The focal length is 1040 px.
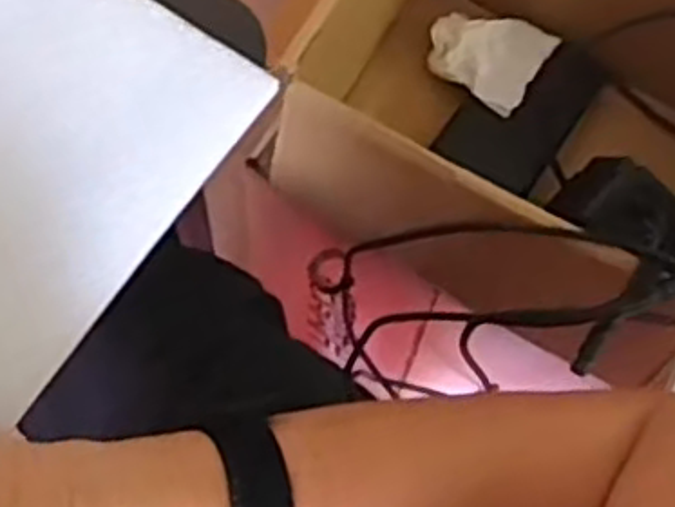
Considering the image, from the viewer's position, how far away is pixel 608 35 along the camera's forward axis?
748 millimetres

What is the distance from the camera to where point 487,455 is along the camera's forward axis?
0.38m

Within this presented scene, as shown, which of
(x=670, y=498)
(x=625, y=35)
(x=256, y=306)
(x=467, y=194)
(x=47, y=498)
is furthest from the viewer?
(x=625, y=35)

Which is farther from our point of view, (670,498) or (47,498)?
(670,498)

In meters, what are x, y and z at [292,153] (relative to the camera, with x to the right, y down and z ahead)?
(-0.027, -0.059, 0.611)

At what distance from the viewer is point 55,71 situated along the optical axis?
1.318 ft

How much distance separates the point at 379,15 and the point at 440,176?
0.21 m

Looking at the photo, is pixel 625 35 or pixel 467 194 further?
pixel 625 35

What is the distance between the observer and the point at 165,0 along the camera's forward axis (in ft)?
1.35

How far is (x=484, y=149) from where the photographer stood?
71.6 cm

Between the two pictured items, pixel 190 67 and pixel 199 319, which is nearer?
pixel 190 67

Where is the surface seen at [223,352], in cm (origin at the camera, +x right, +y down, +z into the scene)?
(-6.3, 5.5, 58.0)

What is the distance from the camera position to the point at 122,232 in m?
0.39

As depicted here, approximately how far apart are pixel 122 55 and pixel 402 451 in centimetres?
18.5

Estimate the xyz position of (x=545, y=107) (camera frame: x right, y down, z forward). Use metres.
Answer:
(0.145, -0.102, 0.730)

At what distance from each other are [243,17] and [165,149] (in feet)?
0.22

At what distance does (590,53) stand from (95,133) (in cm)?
47.8

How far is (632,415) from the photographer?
38.9cm

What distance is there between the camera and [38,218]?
38.6 centimetres

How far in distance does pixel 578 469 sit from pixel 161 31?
0.23m

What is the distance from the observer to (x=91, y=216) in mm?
386

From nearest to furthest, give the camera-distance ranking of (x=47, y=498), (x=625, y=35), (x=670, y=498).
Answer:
(x=47, y=498), (x=670, y=498), (x=625, y=35)

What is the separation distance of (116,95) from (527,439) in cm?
20.0
